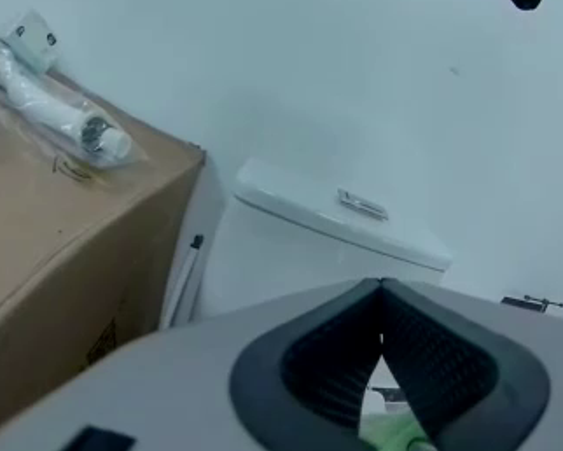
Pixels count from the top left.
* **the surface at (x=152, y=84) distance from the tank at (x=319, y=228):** 0.432 m.
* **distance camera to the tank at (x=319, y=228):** 0.352 m.
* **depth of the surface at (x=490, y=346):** 0.056 m.
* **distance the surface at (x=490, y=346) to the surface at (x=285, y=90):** 0.504 m.
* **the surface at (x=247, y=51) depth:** 0.440 m.
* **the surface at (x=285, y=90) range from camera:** 0.465 m.
